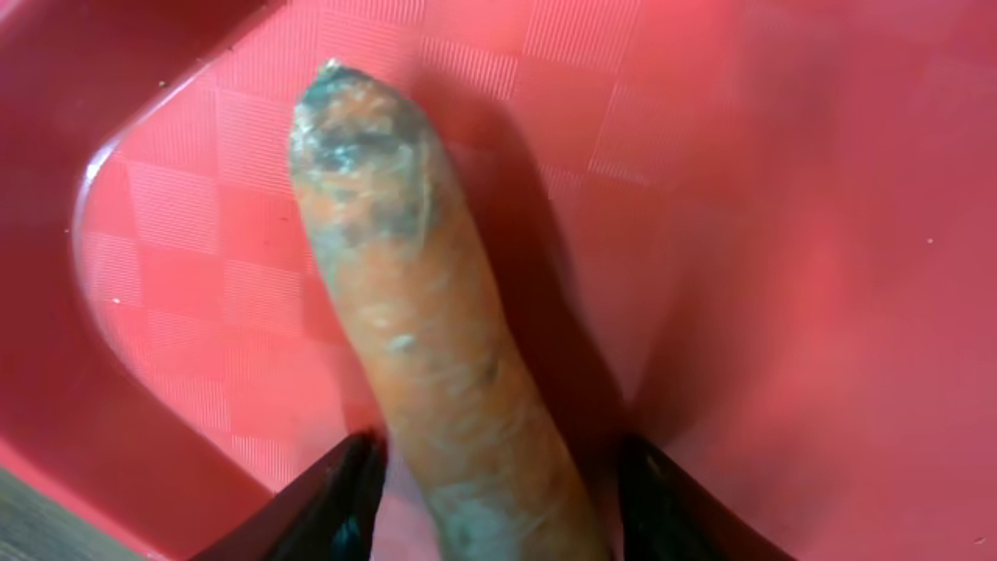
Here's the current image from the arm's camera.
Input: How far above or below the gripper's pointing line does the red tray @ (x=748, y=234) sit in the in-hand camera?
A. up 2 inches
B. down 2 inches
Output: A
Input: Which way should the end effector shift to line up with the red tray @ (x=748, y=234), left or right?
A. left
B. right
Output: B
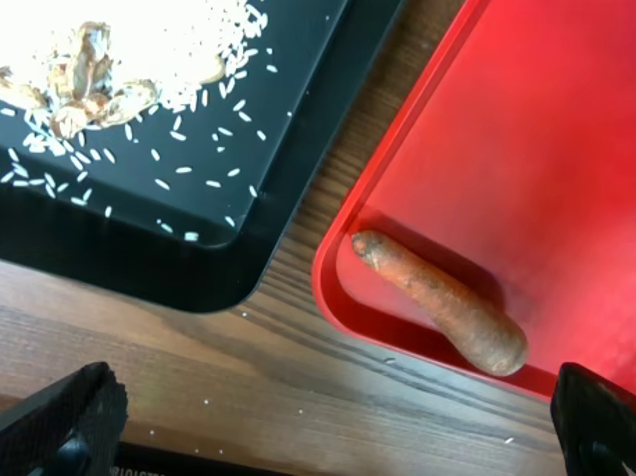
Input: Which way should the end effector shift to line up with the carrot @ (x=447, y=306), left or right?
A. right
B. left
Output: A
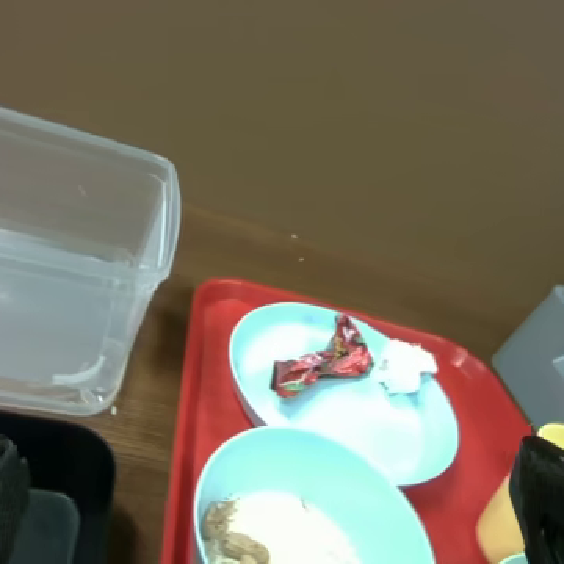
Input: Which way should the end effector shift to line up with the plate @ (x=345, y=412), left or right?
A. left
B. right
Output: B
